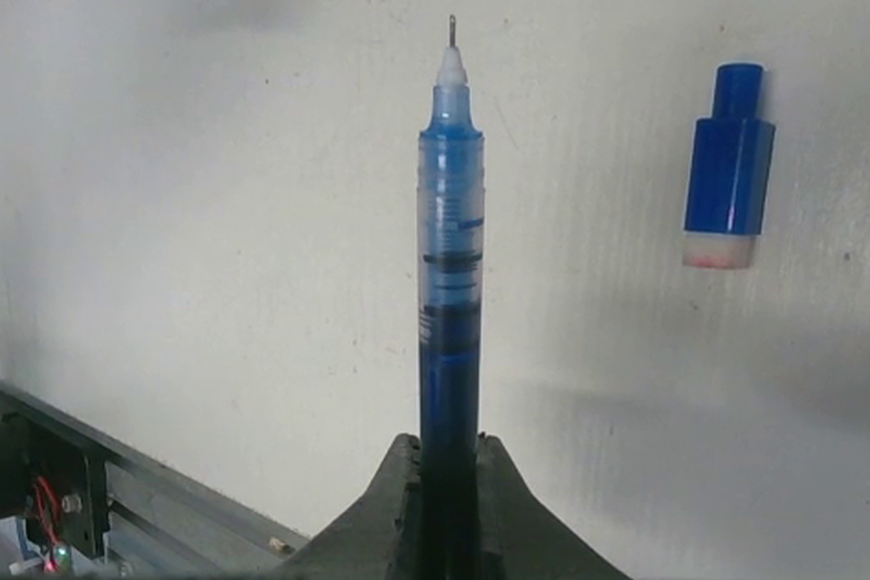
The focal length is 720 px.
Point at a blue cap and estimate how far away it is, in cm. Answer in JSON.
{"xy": [733, 140], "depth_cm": 14.0}
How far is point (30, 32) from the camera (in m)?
0.381
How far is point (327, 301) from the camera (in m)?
0.247
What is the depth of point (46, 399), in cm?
44.0
